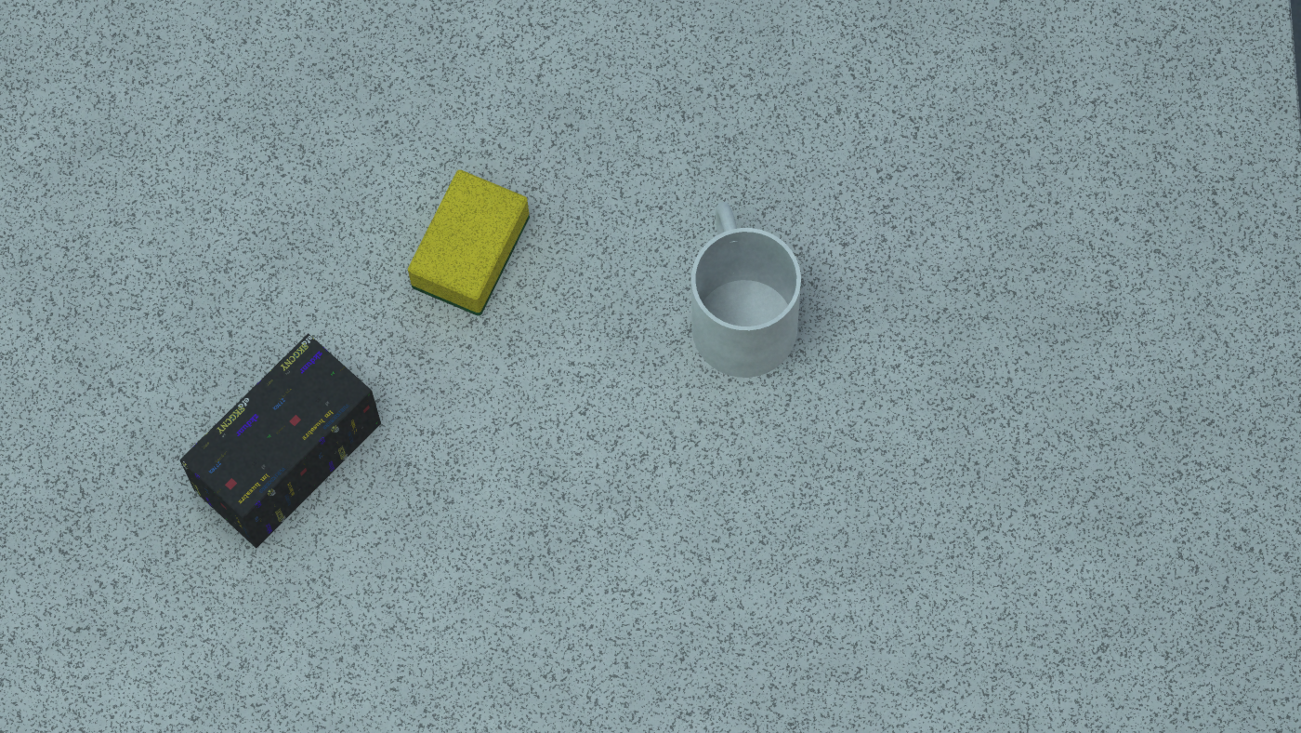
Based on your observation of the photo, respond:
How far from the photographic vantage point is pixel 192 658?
2.444 m

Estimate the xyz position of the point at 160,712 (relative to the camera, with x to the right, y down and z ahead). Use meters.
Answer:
(-0.348, 0.245, 2.432)

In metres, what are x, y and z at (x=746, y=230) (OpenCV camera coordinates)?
(0.068, -0.097, 2.437)

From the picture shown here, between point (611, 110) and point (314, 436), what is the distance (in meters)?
0.358

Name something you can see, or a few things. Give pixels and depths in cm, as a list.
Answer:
- sponge [468,243]: 250.6 cm
- mug [744,299]: 252.4 cm

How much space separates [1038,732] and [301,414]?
566 millimetres

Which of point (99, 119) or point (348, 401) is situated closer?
point (348, 401)

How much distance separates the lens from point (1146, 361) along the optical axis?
8.225ft

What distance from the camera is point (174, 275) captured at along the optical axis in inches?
100.04

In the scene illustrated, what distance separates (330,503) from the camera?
2.481 m

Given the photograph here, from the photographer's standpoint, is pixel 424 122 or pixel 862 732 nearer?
pixel 862 732

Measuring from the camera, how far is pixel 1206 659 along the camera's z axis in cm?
243.2

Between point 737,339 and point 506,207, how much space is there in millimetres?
210

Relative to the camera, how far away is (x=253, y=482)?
2407mm

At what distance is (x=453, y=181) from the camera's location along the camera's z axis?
2.522 m

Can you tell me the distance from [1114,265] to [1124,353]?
6.9cm

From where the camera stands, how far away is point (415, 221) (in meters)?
2.552
